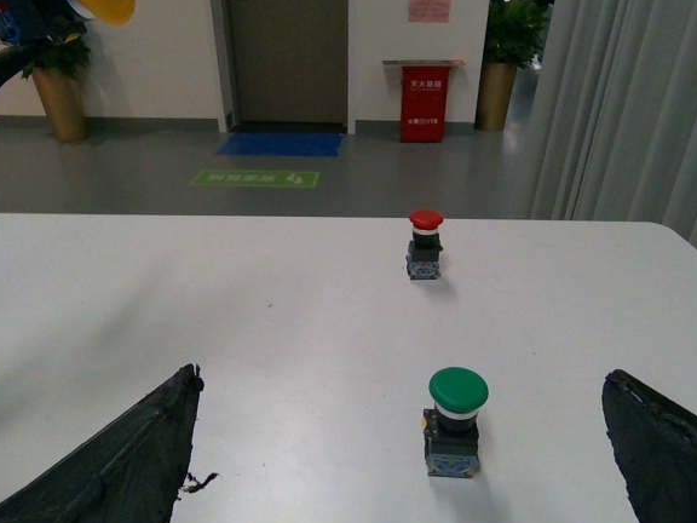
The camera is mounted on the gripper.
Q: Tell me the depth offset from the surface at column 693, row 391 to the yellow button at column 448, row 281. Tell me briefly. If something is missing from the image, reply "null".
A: null
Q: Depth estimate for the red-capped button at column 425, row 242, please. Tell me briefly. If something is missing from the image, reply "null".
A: I'd estimate 54.0 centimeters.
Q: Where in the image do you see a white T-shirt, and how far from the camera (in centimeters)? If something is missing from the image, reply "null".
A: null
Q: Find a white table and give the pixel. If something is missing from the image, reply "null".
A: column 268, row 342
